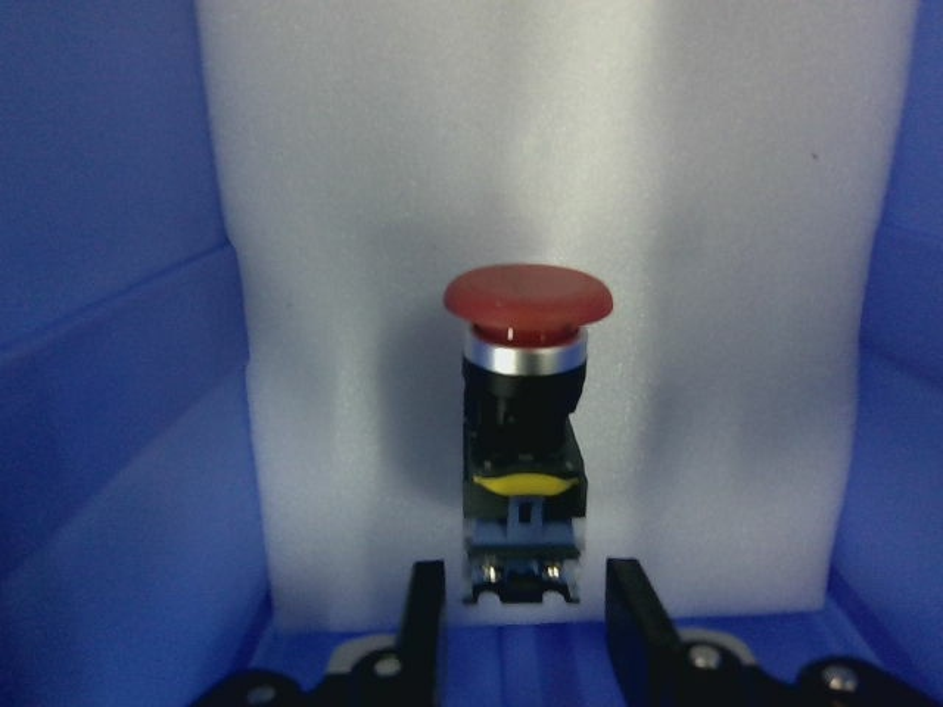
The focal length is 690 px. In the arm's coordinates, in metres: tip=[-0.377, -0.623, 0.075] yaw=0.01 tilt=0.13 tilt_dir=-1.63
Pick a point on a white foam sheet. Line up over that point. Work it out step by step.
White foam sheet: pixel (688, 153)
Where the gripper would land: (522, 573)
Offset right in the picture ≈ 0.045 m
Offset up in the picture ≈ 0.101 m
Picture right, in the arm's axes = (cos(yaw), sin(yaw)) = (cos(0.01), sin(0.01)) = (1.000, 0.010)
Picture up, in the arm's axes = (-sin(yaw), cos(yaw)) = (-0.010, 1.000)
Move = offset right × picture right + offset up × picture up = 0.045 × (1.000, 0.010) + 0.101 × (-0.010, 1.000) = (0.044, 0.101) m
Target = tip + move = (-0.377, -0.623) + (0.044, 0.101) = (-0.333, -0.522) m
Distance to move = √(0.044² + 0.101²) = 0.110 m
Lined up before the move (within 0.02 m)? 0.110 ≥ 0.02, so no
